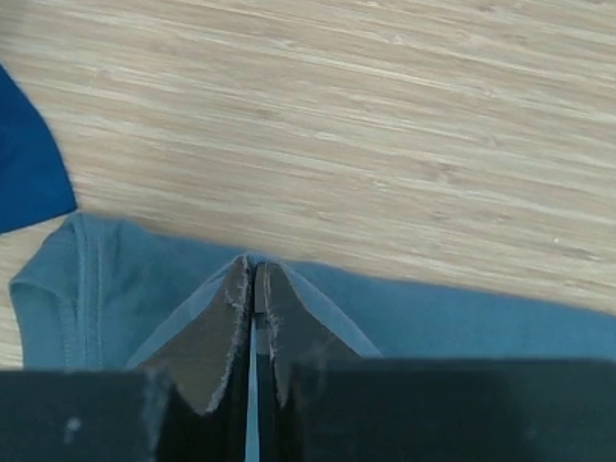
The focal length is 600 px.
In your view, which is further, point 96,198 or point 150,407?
point 96,198

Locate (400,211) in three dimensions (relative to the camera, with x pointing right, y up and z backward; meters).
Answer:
(0.050, 0.011, -0.332)

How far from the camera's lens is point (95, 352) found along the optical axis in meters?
0.292

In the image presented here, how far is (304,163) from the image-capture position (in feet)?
1.080

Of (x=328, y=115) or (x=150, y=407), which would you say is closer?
(x=150, y=407)

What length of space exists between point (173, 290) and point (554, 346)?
0.201 meters

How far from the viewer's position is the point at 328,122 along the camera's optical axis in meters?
0.336

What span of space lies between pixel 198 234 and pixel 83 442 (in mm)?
287

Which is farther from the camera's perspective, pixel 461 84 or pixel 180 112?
pixel 461 84

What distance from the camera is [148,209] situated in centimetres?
31.3

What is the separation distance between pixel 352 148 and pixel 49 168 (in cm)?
16.4

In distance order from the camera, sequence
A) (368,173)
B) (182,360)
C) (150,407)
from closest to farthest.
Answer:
(150,407) < (182,360) < (368,173)

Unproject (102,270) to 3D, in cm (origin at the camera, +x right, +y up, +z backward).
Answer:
(-10.0, -1.9, -28.7)

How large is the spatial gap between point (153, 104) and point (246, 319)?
0.789ft

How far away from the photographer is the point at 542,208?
343 mm

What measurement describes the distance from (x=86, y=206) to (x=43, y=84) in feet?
0.244

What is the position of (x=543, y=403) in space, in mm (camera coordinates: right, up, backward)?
(13, -10, -35)

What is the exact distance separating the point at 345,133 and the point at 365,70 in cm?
4.1

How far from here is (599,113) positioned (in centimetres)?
35.9

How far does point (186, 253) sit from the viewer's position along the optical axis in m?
0.304

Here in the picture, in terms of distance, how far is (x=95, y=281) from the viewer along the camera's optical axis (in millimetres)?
289

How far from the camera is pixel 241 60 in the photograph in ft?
1.103

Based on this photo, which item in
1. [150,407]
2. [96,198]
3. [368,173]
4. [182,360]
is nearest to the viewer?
[150,407]
